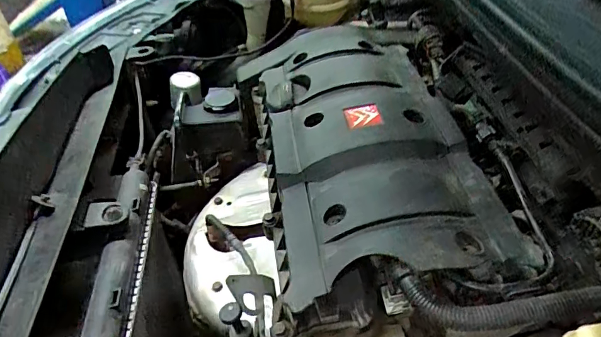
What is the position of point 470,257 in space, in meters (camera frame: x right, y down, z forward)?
(0.131, 0.069, 0.339)

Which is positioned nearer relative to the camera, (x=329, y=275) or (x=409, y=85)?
(x=329, y=275)

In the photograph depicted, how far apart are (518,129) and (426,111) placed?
0.095 meters

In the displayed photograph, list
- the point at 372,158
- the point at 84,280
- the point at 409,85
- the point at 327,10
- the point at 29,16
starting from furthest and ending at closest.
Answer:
the point at 29,16, the point at 327,10, the point at 409,85, the point at 84,280, the point at 372,158

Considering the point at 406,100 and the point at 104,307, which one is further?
the point at 406,100

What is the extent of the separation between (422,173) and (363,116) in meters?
0.091

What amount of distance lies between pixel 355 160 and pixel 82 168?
1.072 ft

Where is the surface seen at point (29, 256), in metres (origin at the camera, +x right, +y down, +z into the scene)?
(-0.268, 0.088, 0.434)

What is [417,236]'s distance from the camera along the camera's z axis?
13.90 inches

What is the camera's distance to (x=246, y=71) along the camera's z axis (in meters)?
0.650

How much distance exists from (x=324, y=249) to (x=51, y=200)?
0.320 meters

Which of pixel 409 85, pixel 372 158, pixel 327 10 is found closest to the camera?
pixel 372 158

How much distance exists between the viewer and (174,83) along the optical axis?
0.775m

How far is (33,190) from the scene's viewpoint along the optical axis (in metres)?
0.479

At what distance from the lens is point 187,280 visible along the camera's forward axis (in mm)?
576

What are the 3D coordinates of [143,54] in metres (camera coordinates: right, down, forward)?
(-0.258, -0.188, 0.722)

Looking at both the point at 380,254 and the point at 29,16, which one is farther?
the point at 29,16

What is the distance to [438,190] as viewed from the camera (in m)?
0.403

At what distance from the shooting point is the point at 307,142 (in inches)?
18.07

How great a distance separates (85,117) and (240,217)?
9.82 inches

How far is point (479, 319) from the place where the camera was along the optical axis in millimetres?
313

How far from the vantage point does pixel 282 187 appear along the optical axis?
451 millimetres

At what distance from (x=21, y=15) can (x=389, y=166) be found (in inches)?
98.98
